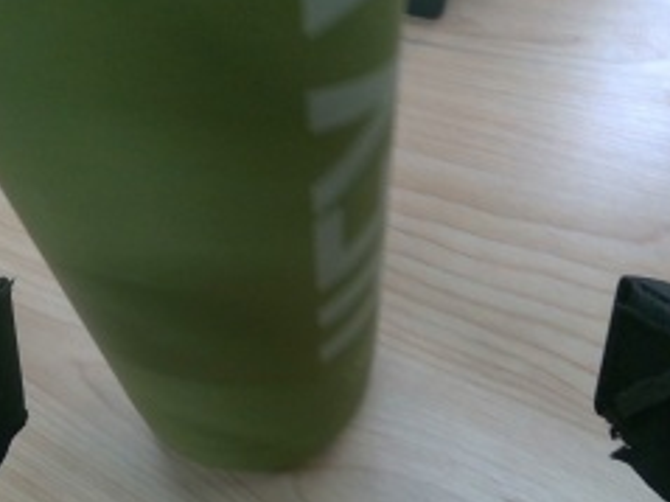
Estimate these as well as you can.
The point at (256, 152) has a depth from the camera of 3 inches.
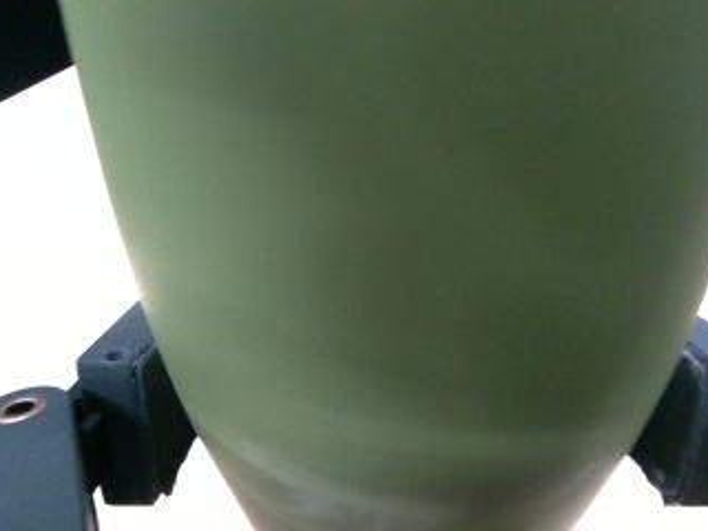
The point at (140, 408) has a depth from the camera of 3 inches.
